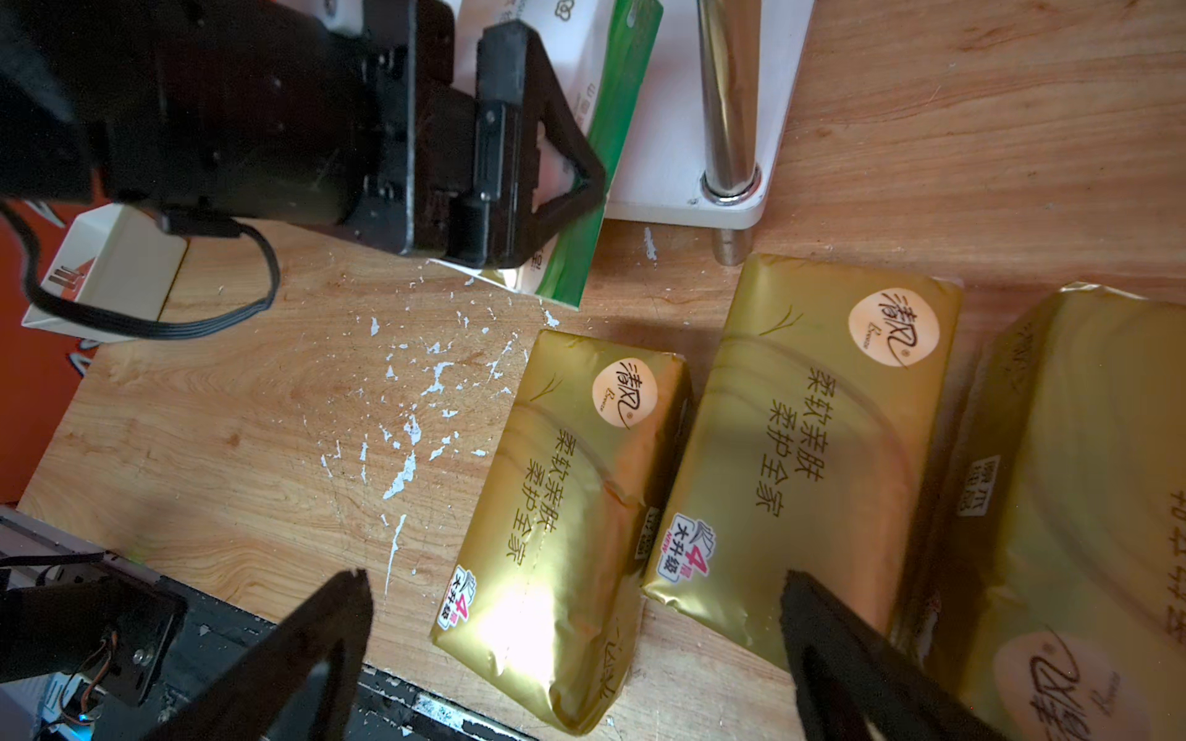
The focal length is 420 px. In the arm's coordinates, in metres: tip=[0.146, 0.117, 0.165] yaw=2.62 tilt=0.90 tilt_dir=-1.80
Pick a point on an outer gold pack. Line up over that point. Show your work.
Outer gold pack: at (541, 608)
Spot straight below the gripper: (653, 573)
Offset right in the picture ≈ -0.047 m
Offset up in the picture ≈ -0.013 m
Picture right, in the arm's axes = (cos(yaw), sin(yaw)) = (cos(2.62), sin(2.62)) = (-0.867, 0.498)
Picture up, in the arm's axes = (-sin(yaw), cos(yaw)) = (-0.498, -0.867)
Move = offset right × picture right + offset up × picture up = -0.047 × (-0.867, 0.498) + (-0.013) × (-0.498, -0.867) = (0.047, -0.012) m
New position = tip + move = (0.146, 0.117) + (0.047, -0.012) = (0.193, 0.105) m
Length of the move = √(0.047² + (-0.012)²) = 0.049 m
Already lined up (within 0.02 m)? 0.049 ≥ 0.02, so no
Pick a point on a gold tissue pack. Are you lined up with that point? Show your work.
Gold tissue pack: at (1052, 623)
Spot straight below the gripper: (653, 573)
Offset right in the picture ≈ 0.122 m
Offset up in the picture ≈ -0.010 m
Picture right, in the arm's axes = (cos(yaw), sin(yaw)) = (cos(2.62), sin(2.62)) = (-0.867, 0.498)
Picture up, in the arm's axes = (-sin(yaw), cos(yaw)) = (-0.498, -0.867)
Move = offset right × picture right + offset up × picture up = 0.122 × (-0.867, 0.498) + (-0.010) × (-0.498, -0.867) = (-0.101, 0.069) m
New position = tip + move = (0.146, 0.117) + (-0.101, 0.069) = (0.045, 0.186) m
Length of the move = √((-0.101)² + 0.069²) = 0.122 m
Lined up (within 0.02 m)? 0.122 ≥ 0.02, so no
